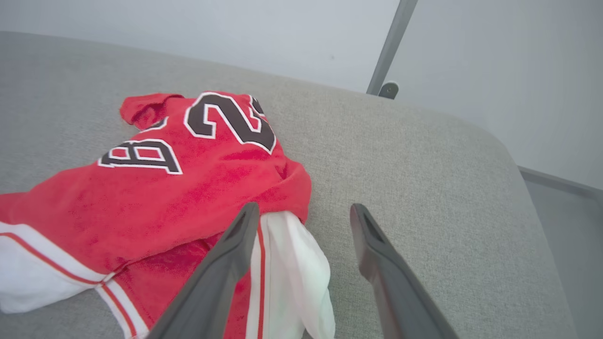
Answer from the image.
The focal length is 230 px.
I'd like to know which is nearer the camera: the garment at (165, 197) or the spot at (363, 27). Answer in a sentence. Of the garment at (165, 197) and the spot at (363, 27), the camera is closer to the garment at (165, 197).
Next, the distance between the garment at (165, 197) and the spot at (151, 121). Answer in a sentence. Measured point to point, the garment at (165, 197) and the spot at (151, 121) are 11.5 cm apart.
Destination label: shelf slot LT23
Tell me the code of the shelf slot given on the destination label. The shelf slot code is LT23.
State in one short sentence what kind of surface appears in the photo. It is a plain grey surface with a rounded corner.
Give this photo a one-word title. Jersey
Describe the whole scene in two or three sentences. A crumpled red piece of clothing with white trim and black, white-outlined characters lies on a grey surface. Two dark gripper fingers reach in from the bottom edge of the photo. A pale, plain background is visible beyond the surface.
